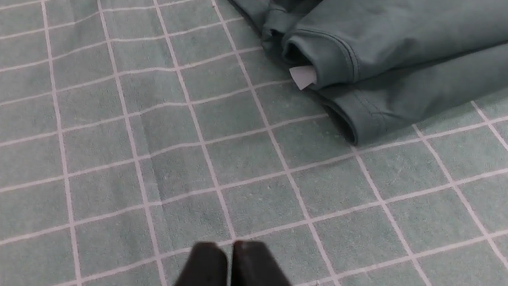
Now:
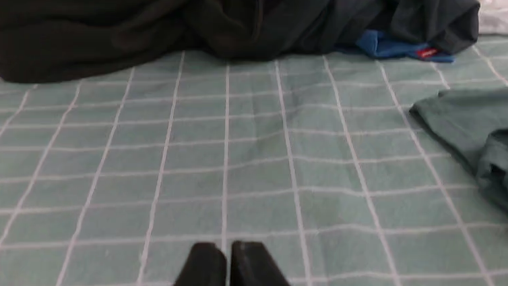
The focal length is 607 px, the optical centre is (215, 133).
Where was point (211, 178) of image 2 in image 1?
[39, 73]
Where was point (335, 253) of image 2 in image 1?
[155, 132]
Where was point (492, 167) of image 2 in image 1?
[272, 31]
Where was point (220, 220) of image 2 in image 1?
[54, 116]
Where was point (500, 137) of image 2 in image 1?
[279, 0]
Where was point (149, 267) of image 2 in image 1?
out of view
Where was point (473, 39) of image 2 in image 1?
out of view
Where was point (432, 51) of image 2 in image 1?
out of view
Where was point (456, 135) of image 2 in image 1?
out of view
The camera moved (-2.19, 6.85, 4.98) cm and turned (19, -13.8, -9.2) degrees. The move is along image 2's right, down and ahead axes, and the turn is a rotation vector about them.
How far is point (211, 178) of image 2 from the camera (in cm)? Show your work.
Match in image 1: (39, 73)
Lens distortion: small
Corrected for the turn = (39, 73) rotated by (-19, 13.8, 9.2) degrees = (184, 260)
Shift in y = 260 - 178 = 82 px
Pixels from centre = 260 - 133 = 127 px
Depth = (focal length · move down - pixels from centre · move ahead) / shift = (607 · 6.85 - 127 · 4.98) / 82 = (4157.95 - 632.46) / 82 = 3525.49 / 82 = 43.0 cm
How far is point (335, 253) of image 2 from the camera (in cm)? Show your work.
Match in image 1: (155, 132)
Lens distortion: small
Corrected for the turn = (155, 132) rotated by (-19, 13.8, 9.2) degrees = (287, 343)
Shift in y = 343 - 253 = 90 px
Pixels from centre = 343 - 133 = 210 px
Depth = (focal length · move down - pixels from centre · move ahead) / shift = (607 · 6.85 - 210 · 4.98) / 90 = (4157.95 - 1045.8) / 90 = 3112.15 / 90 = 34.6 cm
